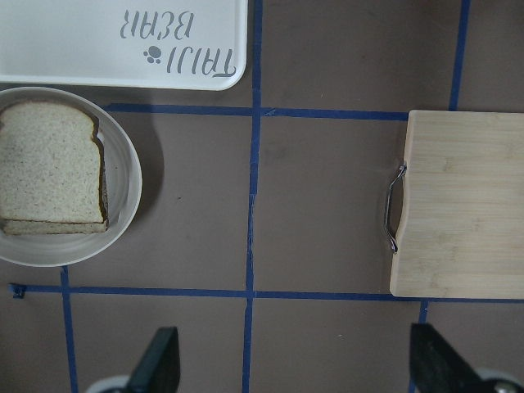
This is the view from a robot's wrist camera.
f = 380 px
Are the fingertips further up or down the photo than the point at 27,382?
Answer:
In the photo, the fingertips appear further up.
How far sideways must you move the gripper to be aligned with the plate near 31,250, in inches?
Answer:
From here, 12.0 inches to the left.
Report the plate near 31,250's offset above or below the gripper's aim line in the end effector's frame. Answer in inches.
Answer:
It's 1.5 inches down in the gripper's frame.
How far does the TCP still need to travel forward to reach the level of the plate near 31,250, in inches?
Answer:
About 12.4 inches.
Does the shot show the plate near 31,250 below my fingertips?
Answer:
No.
